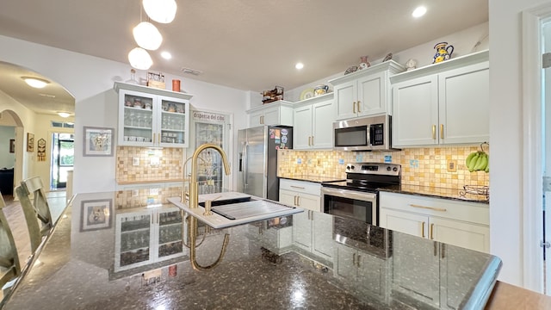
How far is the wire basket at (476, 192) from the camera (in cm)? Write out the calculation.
Opposite edges: (459, 191), (489, 194)
Physical span ≈ 27.2 cm
Apparent span = sqrt((489 - 459)^2 + (194 - 191)^2) = 30 px
Focal length ≈ 230 px
Depth = focal length * physical span / apparent span = 230 * 27.2 / 30 = 208.5 cm
